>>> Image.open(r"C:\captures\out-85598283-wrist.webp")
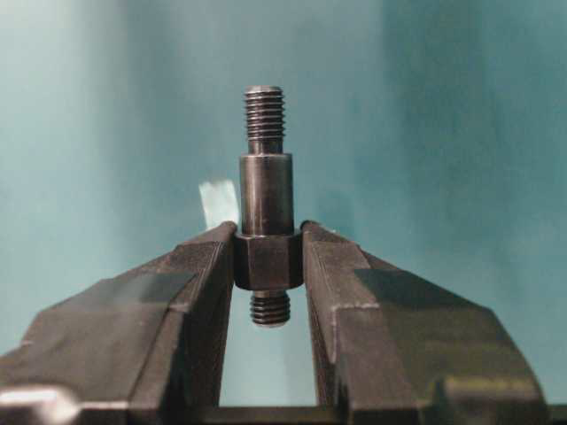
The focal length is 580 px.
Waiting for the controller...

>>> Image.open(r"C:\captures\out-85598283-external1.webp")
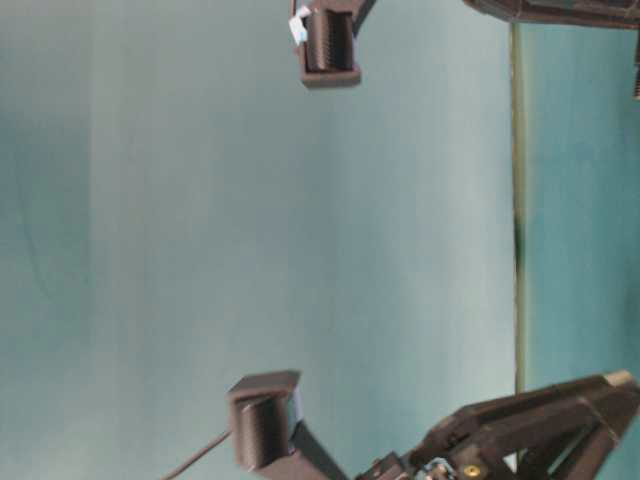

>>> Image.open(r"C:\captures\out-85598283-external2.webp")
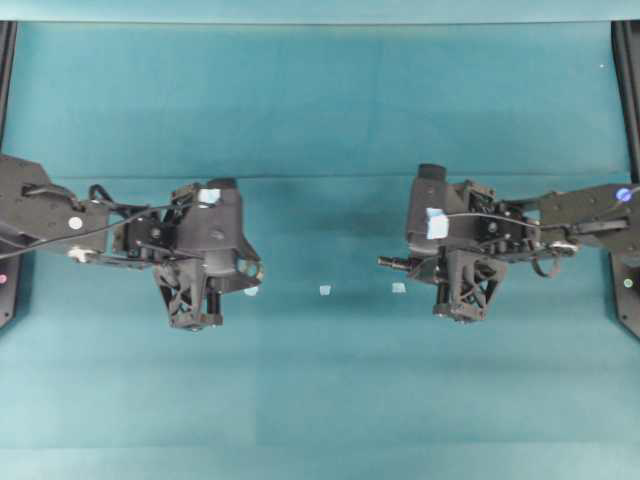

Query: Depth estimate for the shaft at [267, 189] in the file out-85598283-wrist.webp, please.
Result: 149 millimetres
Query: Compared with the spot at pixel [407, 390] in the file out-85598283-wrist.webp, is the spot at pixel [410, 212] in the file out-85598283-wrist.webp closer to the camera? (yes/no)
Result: no
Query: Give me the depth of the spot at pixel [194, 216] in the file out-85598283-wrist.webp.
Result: 183 millimetres
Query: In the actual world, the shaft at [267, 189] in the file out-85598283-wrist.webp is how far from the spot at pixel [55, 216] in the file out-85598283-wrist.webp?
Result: 79 millimetres
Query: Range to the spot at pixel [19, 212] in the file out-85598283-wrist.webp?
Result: 187 millimetres
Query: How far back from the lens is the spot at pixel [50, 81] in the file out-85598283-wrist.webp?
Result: 184 millimetres
